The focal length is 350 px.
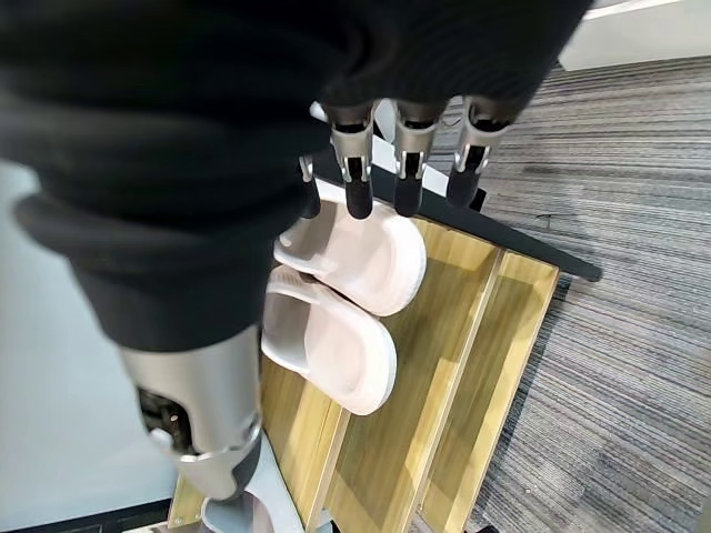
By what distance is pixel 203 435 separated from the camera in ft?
0.207

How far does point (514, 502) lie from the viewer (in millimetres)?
600

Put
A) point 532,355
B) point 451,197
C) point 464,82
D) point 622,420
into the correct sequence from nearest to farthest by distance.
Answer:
point 464,82 < point 451,197 < point 622,420 < point 532,355

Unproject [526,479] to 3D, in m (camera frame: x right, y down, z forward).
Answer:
(0.317, 0.332, 0.592)

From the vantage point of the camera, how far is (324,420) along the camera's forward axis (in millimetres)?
359

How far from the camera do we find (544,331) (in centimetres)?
60.4

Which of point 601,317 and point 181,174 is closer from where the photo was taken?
point 181,174

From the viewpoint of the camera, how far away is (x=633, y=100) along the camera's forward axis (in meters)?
0.541

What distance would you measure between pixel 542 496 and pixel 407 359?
35.7cm

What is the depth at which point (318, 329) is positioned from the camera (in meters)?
0.344

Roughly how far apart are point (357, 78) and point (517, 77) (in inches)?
1.25

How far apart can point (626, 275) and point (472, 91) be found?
60.9 cm

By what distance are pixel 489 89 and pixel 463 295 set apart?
15.17 inches

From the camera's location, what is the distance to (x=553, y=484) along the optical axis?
0.560 metres

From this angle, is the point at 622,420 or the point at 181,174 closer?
the point at 181,174

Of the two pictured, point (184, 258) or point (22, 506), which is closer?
point (184, 258)

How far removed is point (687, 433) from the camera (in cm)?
45.1

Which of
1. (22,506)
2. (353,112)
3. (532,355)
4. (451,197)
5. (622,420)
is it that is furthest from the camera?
(532,355)

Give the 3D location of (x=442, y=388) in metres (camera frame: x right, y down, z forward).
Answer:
(0.131, 0.132, 0.441)

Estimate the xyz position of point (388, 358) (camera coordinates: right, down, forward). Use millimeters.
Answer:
(38, 57, 268)

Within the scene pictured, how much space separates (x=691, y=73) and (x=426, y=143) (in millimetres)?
643

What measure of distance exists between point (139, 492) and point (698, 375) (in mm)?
761

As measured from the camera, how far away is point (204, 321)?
0.175ft
